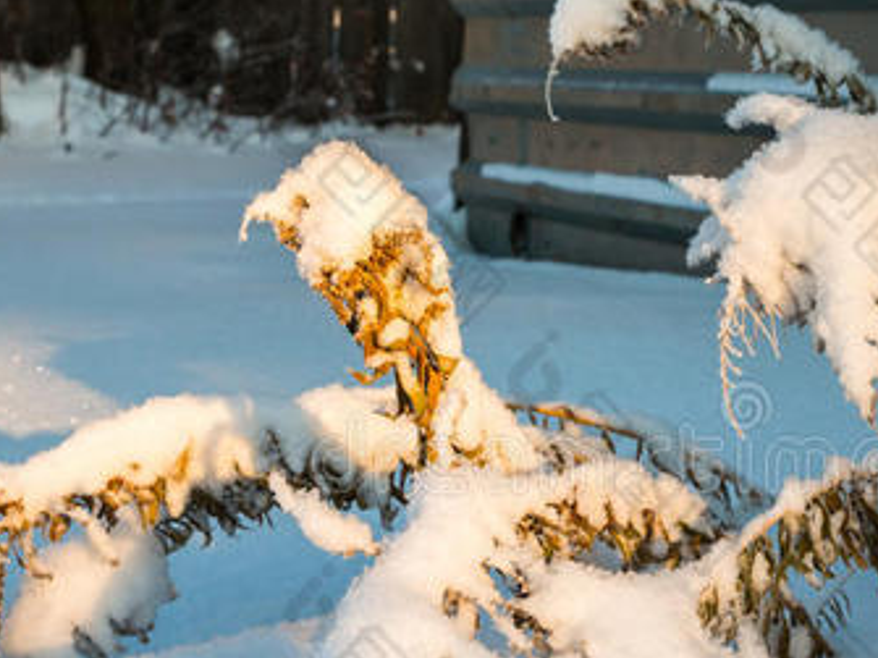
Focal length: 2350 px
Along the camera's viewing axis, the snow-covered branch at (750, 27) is 1.45 m out.
